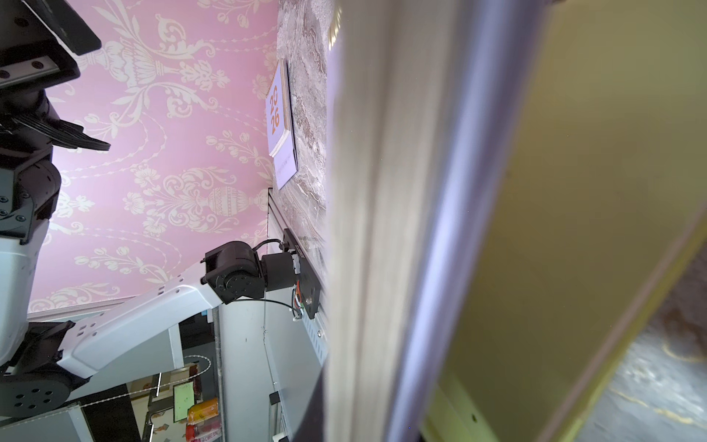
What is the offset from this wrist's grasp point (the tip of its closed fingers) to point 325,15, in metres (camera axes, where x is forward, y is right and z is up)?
(0.230, -0.037, 0.297)

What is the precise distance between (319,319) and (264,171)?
17.46 inches

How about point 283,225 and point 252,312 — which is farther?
point 252,312

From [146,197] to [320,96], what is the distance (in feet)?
1.701

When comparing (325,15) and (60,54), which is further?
(325,15)

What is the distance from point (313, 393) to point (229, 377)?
1170mm

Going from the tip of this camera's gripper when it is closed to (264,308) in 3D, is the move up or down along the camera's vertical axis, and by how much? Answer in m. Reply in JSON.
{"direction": "down", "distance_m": 0.268}

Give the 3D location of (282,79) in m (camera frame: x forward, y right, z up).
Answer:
(0.476, -0.136, 0.246)

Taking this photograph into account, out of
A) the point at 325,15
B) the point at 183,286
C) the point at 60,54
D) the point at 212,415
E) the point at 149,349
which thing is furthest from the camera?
the point at 212,415

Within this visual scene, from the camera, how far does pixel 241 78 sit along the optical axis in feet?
1.932

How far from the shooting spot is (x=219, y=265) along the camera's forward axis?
39.4 centimetres

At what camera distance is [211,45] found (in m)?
0.540

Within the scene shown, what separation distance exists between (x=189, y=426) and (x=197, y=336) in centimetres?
46.2

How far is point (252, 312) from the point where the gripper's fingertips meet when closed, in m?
0.938

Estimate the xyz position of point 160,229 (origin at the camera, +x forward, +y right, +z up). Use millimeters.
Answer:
(630, -491, -31)

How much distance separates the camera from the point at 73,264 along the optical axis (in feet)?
1.880

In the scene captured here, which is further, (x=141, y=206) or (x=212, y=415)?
(x=212, y=415)

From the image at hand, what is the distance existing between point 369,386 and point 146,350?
3.348 feet

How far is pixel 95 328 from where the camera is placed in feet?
1.136

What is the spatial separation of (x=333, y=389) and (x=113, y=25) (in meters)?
0.704

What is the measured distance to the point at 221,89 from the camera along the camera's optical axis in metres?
0.578

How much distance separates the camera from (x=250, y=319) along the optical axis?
3.020 feet

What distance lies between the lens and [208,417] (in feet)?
3.488

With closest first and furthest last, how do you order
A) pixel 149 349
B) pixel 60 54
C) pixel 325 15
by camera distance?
pixel 60 54
pixel 325 15
pixel 149 349

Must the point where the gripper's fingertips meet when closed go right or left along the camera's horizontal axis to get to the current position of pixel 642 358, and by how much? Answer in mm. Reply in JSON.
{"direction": "right", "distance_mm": 113}

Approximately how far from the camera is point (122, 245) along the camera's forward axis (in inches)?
23.79

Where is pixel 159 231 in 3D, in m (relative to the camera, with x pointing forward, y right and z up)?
(0.630, -0.494, -0.036)
